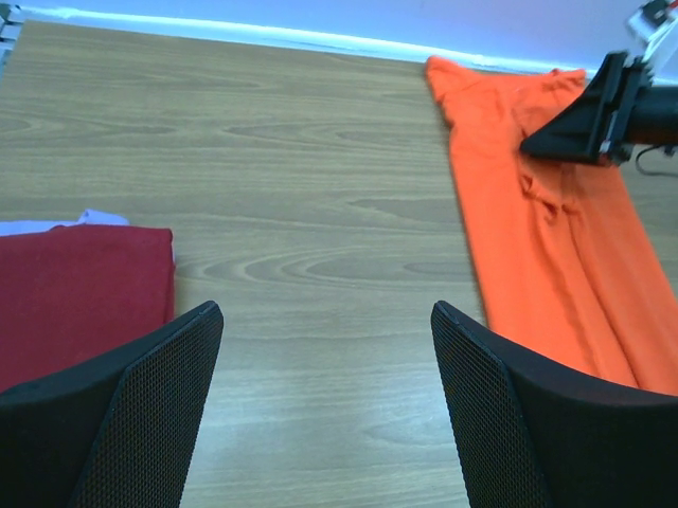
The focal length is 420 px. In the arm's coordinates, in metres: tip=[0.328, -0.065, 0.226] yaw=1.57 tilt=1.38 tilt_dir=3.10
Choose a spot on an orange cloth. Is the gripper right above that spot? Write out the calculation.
Orange cloth: pixel (575, 288)
Where the gripper would land: (289, 408)
Error right in the picture ≈ 0.287 m
Error up in the picture ≈ 0.121 m
Picture right, in the arm's axes = (cos(yaw), sin(yaw)) = (cos(1.57), sin(1.57)) = (0.001, 1.000)
Picture up, in the arm's axes = (-sin(yaw), cos(yaw)) = (-1.000, 0.001)
Move = error right × picture right + error up × picture up = 0.287 × (0.001, 1.000) + 0.121 × (-1.000, 0.001) = (-0.121, 0.287) m
Goal = tip + move = (0.328, -0.065) + (-0.121, 0.287) = (0.207, 0.222) m
Distance to move = √((-0.121)² + 0.287²) = 0.311 m
Lined up (within 0.02 m)? 0.311 ≥ 0.02, so no
